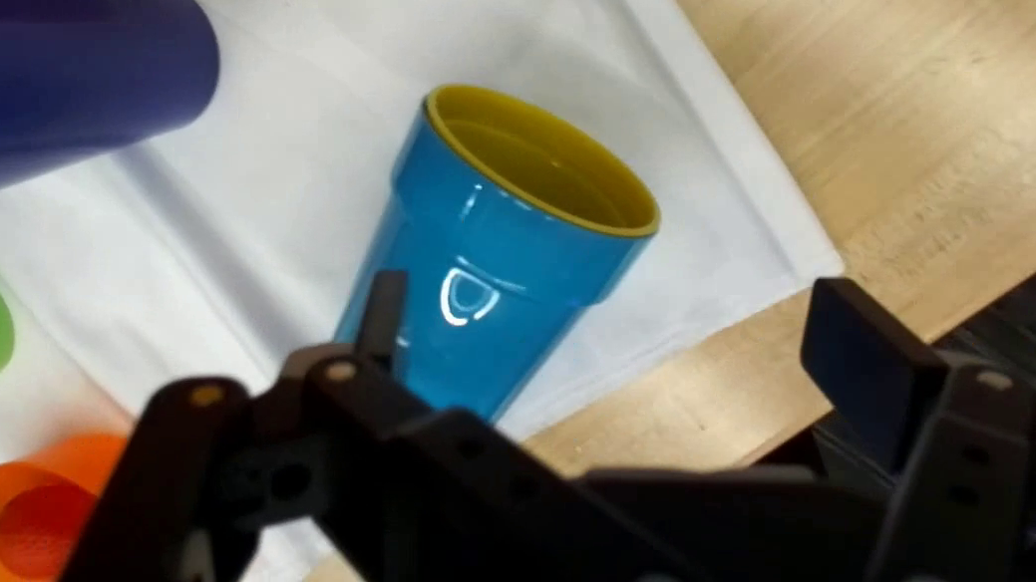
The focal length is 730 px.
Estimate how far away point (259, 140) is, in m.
0.32
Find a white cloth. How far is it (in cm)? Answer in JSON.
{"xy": [317, 63], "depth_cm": 30.3}
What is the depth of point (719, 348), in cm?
29.7
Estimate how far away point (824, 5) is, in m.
0.25
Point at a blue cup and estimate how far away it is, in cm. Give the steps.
Pixel: (494, 263)
Opposite edges: (391, 186), (577, 318)
Apparent span = √((577 − 391)² + (318 − 186)²) = 228 px
True span ≈ 7.0 cm
Depth = focal length × true span ÷ apparent span = 730 × 7.0 ÷ 228 = 22.4 cm
